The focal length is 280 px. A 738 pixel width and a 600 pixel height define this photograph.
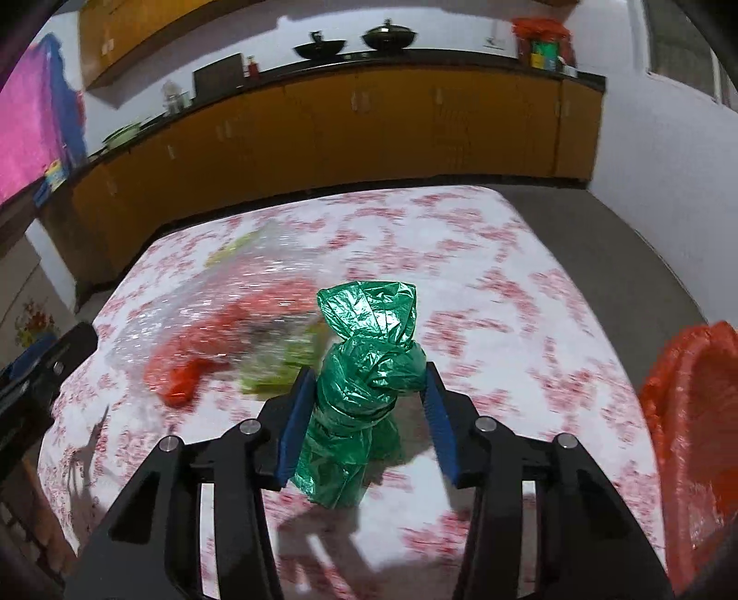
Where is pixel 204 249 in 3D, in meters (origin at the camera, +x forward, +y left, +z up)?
(0.317, 0.210, 0.065)

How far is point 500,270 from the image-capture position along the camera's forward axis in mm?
225

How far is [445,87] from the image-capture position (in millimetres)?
1117

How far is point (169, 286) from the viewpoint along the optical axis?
0.270 m

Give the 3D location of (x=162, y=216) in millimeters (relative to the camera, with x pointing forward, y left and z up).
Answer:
(1550, 1454, 587)

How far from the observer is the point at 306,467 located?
4.51 inches

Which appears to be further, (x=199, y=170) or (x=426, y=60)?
(x=199, y=170)

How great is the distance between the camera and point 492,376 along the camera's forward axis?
157mm

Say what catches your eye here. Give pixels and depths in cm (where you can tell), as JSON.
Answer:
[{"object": "orange bag", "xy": [692, 439]}, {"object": "green bag", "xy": [369, 369], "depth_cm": 10.0}]

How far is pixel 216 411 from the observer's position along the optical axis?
0.515 feet

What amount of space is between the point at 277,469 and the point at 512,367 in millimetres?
150

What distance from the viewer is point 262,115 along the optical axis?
3.925ft

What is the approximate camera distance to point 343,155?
1401mm

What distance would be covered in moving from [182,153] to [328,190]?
0.963m

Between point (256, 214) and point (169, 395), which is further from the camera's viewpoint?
point (256, 214)

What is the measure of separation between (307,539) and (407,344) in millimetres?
110

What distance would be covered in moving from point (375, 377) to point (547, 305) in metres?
0.166

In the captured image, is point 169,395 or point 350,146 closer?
point 169,395
